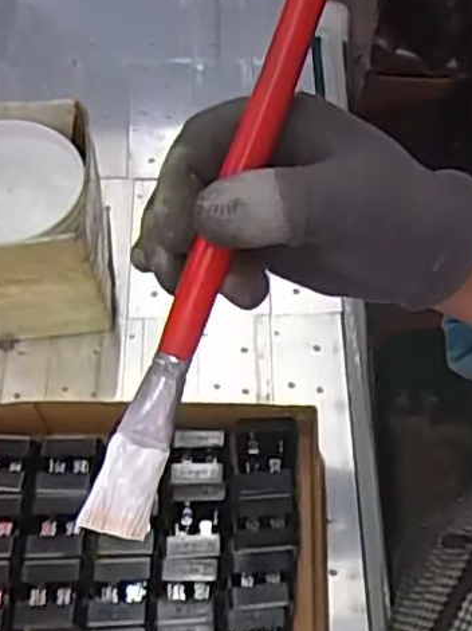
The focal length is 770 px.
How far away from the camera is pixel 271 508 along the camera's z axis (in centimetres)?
43.6

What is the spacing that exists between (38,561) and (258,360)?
0.616 ft

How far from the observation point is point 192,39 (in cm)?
67.0

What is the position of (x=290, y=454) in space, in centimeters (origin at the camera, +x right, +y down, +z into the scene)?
(3.3, 8.3, 45.3)

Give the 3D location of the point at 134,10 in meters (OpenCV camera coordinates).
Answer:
(-0.084, -0.258, 0.689)

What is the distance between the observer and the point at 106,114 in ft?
2.14

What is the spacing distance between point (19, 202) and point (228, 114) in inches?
11.62

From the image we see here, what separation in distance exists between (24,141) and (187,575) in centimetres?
28.8

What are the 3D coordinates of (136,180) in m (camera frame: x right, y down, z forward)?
(-0.075, -0.101, 0.608)

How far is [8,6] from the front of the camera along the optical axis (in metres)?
0.70

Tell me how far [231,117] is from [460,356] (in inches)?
7.11

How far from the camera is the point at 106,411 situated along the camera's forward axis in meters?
0.46

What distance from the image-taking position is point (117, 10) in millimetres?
691

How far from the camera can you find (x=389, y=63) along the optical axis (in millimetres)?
1150

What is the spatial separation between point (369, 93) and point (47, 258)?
0.81 meters

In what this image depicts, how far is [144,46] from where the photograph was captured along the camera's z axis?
26.33 inches

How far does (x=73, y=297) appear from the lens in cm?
49.8
